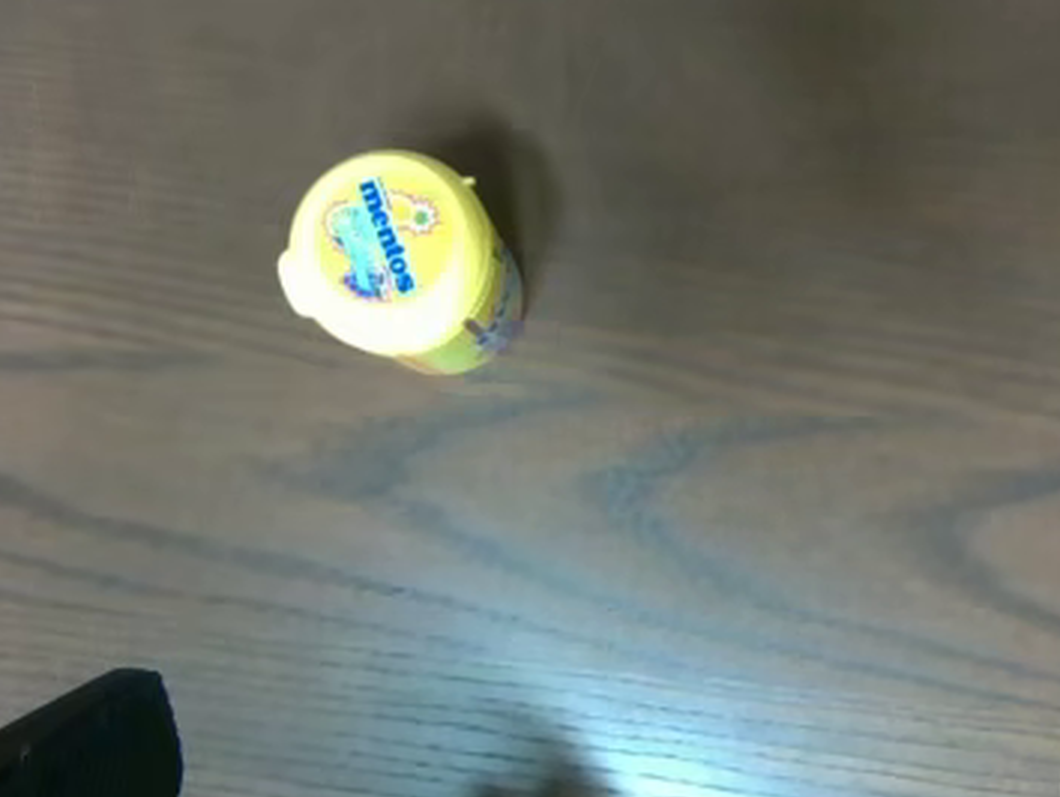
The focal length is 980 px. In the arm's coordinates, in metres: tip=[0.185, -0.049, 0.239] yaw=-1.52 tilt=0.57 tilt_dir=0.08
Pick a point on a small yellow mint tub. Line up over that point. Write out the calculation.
Small yellow mint tub: at (399, 271)
Spot straight below the gripper: (623, 555)
Error right in the image ≈ -0.060 m
Error up in the image ≈ 0.081 m
Image right, in the arm's axes = (cos(yaw), sin(yaw)) = (cos(-1.52), sin(-1.52)) = (0.051, -0.999)
Image up, in the arm's axes = (-sin(yaw), cos(yaw)) = (0.999, 0.051)
Move = error right * image right + error up * image up = -0.060 * (0.051, -0.999) + 0.081 * (0.999, 0.051) = (0.078, 0.064) m
Goal = tip + move = (0.185, -0.049) + (0.078, 0.064) = (0.263, 0.015) m
Distance to move = sqrt(0.078^2 + 0.064^2) = 0.101 m
Already lined up (within 0.02 m)? 0.101 >= 0.02, so no
